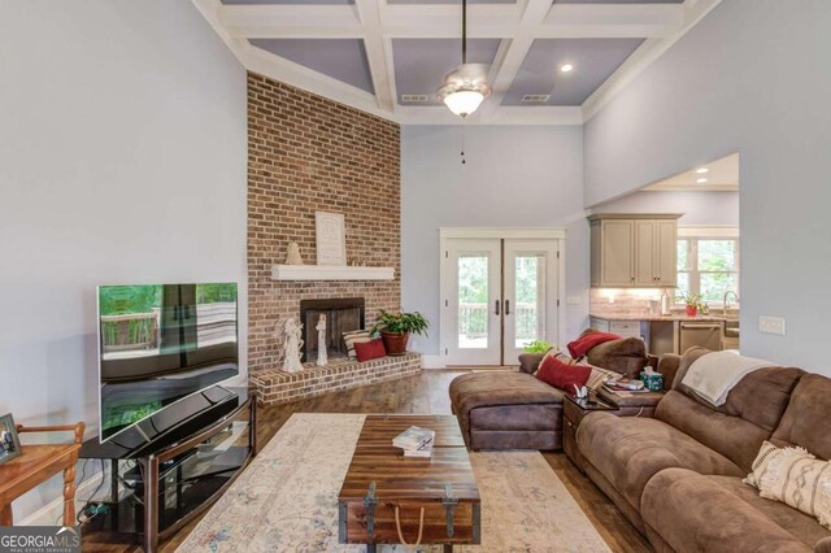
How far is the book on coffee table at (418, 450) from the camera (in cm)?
227.5
